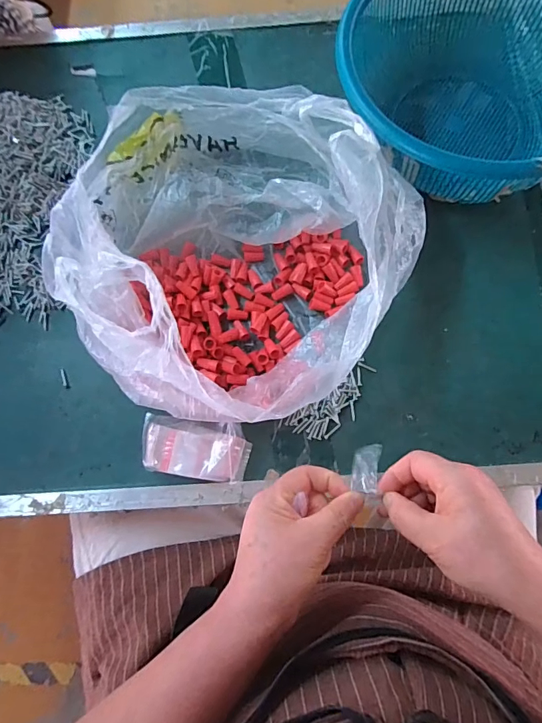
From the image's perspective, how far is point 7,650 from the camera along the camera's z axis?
106.5 centimetres

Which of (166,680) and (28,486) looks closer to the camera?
(166,680)

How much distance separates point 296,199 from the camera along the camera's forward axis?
1.477ft

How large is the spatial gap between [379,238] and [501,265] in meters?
0.17

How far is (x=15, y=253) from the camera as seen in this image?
492mm

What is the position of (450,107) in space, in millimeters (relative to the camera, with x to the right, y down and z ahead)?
(215, -304, 520)

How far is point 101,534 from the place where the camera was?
1.482 ft

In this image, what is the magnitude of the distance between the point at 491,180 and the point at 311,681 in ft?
1.48

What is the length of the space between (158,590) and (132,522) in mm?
74

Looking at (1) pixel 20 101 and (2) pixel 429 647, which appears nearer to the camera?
(2) pixel 429 647

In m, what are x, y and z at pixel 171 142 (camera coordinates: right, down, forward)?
(-0.104, -0.228, 0.452)

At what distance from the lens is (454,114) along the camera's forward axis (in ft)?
1.70

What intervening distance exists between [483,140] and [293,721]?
589 mm

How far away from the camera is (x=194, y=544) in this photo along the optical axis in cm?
45.1

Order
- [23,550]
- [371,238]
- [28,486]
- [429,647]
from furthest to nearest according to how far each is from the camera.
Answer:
[23,550]
[28,486]
[371,238]
[429,647]

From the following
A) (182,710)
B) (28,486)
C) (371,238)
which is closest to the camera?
(182,710)

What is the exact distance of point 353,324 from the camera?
39.8cm

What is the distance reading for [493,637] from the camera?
0.40 meters

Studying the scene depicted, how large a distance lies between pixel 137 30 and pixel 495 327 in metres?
0.58

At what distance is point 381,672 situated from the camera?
11.06 inches

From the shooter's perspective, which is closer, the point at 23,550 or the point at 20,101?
the point at 20,101

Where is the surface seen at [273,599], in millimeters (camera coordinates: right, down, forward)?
(2, 155, 283)

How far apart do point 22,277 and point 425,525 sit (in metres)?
0.47
